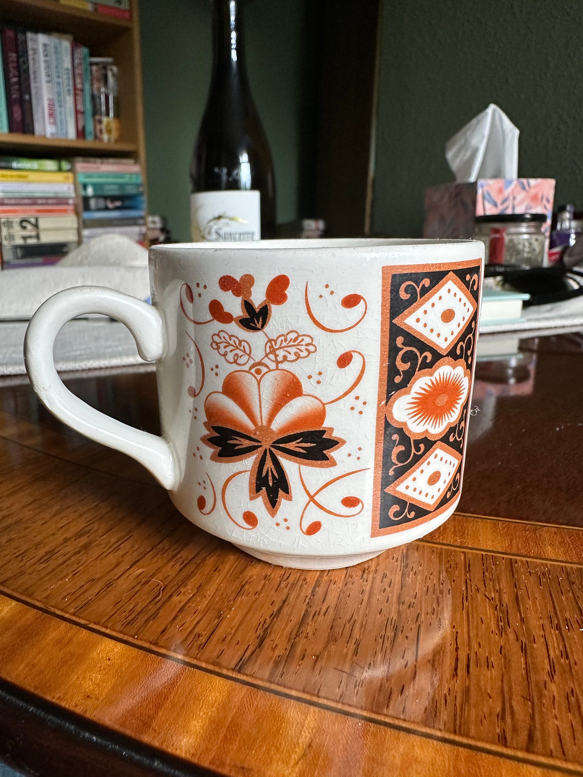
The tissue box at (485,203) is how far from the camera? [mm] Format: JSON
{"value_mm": 722}
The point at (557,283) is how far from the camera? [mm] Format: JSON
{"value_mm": 616}
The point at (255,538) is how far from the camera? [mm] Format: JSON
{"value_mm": 315}
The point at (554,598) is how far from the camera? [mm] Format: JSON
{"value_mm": 309}
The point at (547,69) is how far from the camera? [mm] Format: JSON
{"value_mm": 908}
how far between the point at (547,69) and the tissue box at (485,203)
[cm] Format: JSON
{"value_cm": 29.3}
